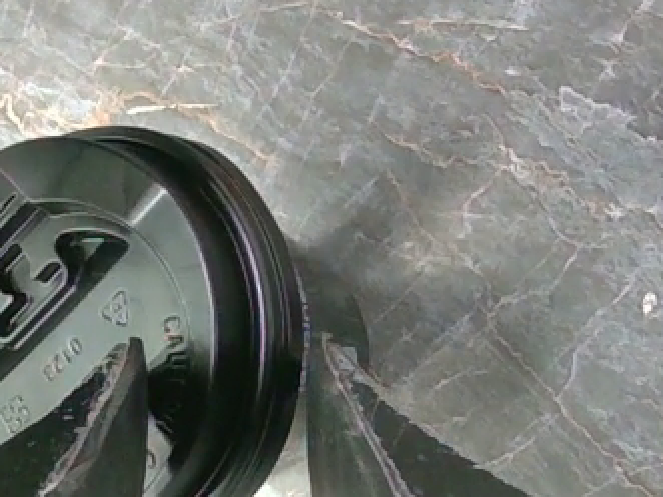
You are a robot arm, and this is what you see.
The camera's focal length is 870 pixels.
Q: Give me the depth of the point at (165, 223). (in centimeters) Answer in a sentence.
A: I'd estimate 15.4 cm.
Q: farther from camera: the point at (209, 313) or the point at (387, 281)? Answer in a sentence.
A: The point at (387, 281) is the more distant one.
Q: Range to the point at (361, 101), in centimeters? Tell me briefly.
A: Estimated at 25.9 cm.
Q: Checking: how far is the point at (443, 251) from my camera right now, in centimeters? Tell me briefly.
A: Close to 24.3 cm.
